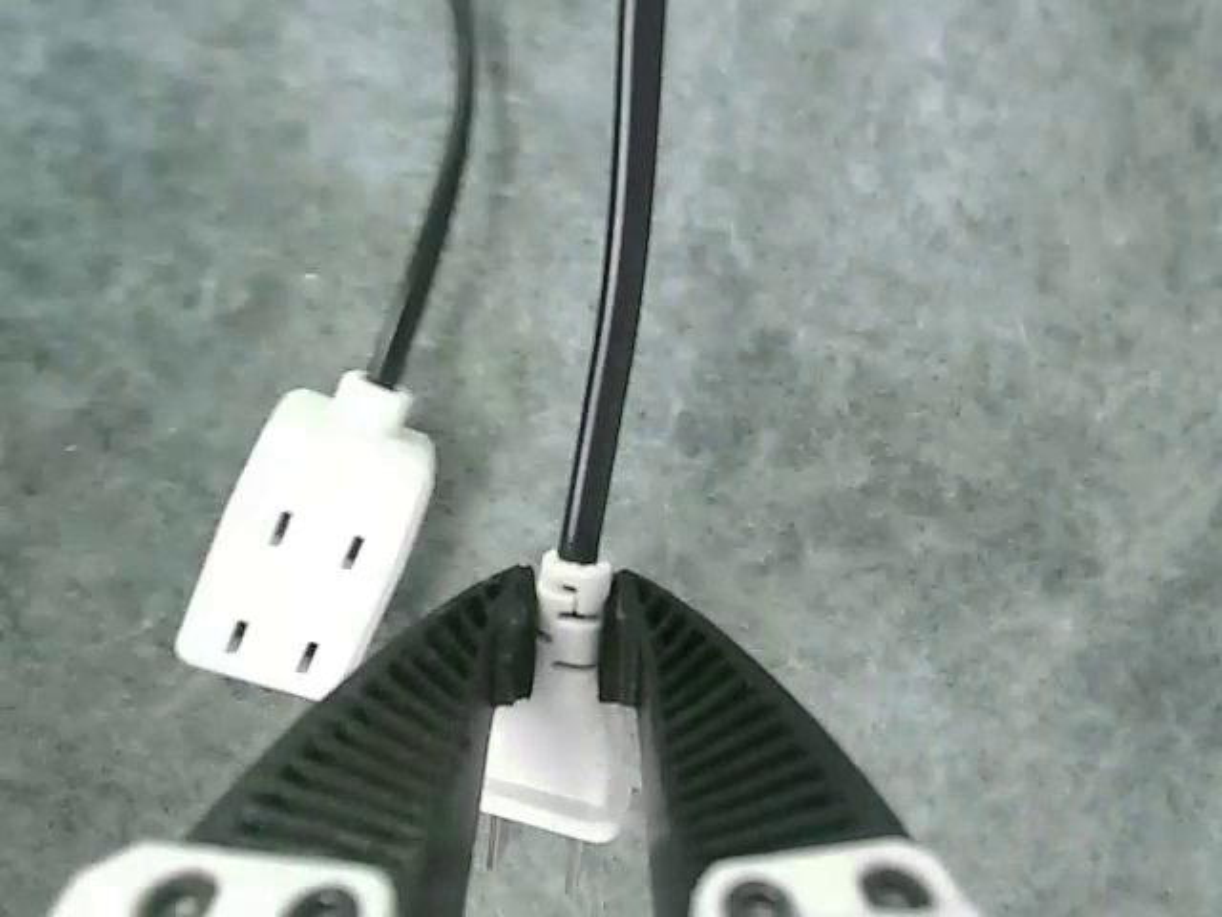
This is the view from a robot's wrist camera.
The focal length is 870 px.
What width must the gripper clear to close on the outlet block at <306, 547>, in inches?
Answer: 1.2 in
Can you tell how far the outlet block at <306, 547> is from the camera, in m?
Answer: 0.151 m
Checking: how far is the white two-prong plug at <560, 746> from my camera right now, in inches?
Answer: 5.5 in
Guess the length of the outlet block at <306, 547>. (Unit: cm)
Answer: 5.6 cm
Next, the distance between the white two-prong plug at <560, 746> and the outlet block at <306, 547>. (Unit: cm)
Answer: 5.5 cm
